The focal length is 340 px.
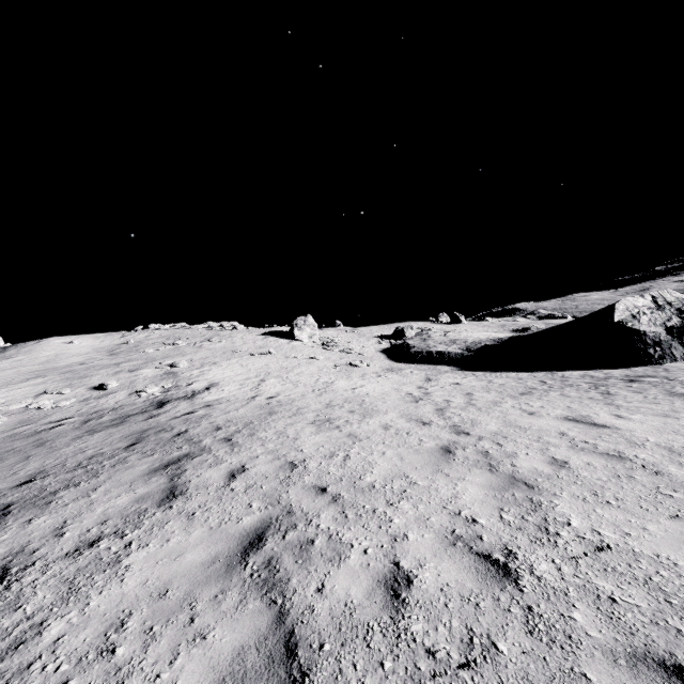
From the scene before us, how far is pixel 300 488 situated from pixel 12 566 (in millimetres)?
3785

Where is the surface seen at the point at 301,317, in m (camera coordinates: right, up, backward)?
(-4.68, 2.81, -39.91)

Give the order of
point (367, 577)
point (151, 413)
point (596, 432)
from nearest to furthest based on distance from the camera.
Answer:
point (367, 577) → point (596, 432) → point (151, 413)

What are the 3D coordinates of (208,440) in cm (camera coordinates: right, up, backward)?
(-345, -256, -887)

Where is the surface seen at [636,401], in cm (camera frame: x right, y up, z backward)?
(931, -188, -1081)

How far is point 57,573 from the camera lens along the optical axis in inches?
163

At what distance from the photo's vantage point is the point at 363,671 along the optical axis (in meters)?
2.58

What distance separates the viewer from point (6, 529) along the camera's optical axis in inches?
211

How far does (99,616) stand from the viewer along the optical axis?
3.42 m

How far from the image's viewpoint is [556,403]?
36.5 feet

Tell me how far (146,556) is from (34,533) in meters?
2.32

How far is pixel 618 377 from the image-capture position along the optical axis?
1867 centimetres

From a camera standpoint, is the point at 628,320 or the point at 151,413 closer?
the point at 151,413

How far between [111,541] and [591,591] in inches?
224

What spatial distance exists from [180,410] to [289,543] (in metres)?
11.1

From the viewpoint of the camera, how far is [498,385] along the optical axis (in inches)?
674

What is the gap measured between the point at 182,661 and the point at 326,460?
4.17 meters

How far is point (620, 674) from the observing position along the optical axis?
234 cm

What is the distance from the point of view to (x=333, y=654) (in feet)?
9.00

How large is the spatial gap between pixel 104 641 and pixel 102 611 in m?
0.45

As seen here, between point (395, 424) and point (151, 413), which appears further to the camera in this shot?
point (151, 413)

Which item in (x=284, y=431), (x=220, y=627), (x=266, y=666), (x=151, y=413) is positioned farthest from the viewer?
(x=151, y=413)

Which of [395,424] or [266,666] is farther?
[395,424]
